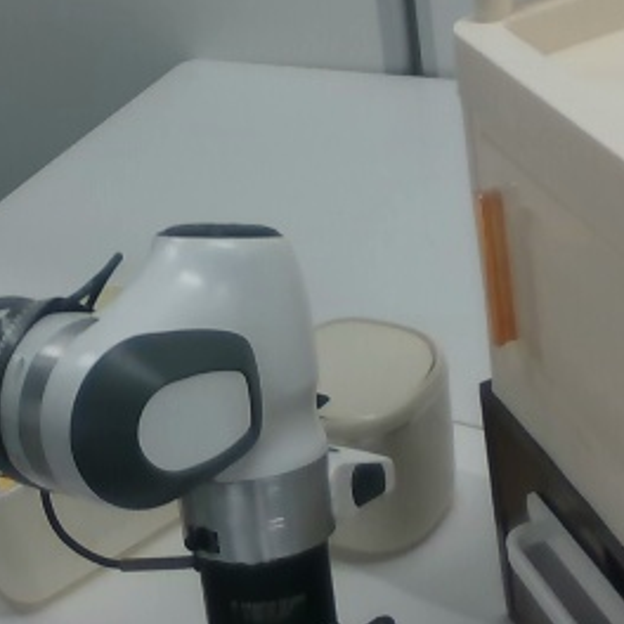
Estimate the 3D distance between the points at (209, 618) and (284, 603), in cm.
5.1
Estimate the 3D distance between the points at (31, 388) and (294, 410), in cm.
14.5
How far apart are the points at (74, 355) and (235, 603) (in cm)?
18.5
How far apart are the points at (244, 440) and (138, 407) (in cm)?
7.3
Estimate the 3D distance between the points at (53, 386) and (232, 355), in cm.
9.2
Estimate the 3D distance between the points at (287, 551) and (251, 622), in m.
0.048
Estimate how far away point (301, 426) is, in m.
0.768
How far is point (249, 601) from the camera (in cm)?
78.6
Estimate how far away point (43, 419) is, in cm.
70.2
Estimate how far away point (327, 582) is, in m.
0.803
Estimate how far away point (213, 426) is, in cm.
70.7
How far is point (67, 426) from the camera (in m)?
0.688
